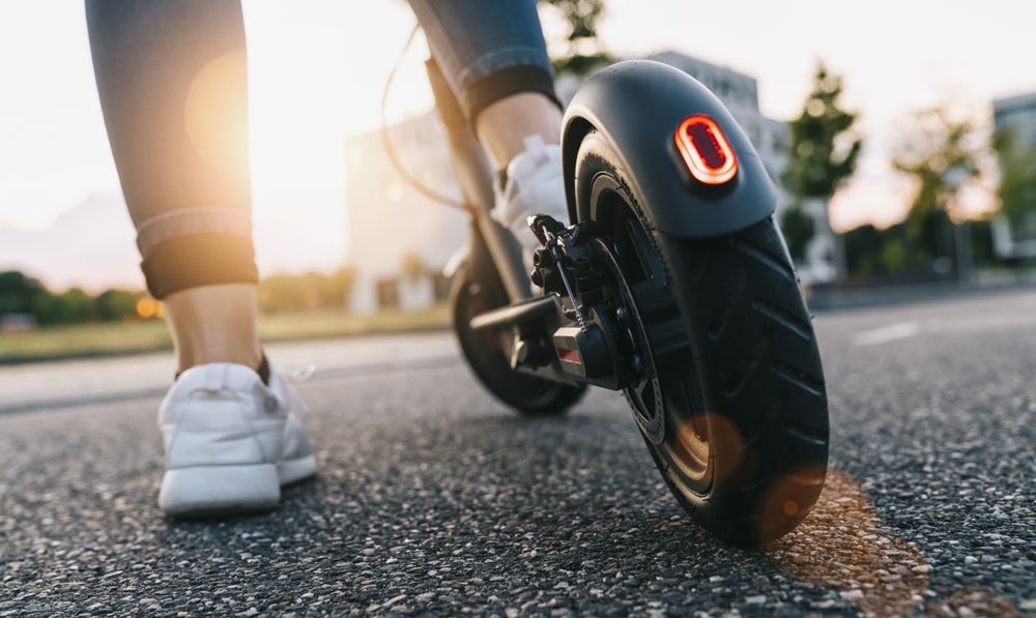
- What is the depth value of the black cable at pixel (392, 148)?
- 114.8 cm
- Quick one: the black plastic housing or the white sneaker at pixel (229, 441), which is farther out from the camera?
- the white sneaker
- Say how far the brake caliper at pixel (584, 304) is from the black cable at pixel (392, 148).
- 47.5 cm
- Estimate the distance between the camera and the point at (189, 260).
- 86.0 cm
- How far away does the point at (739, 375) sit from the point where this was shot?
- 62.7 cm
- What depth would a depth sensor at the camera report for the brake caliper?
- 72.2 cm
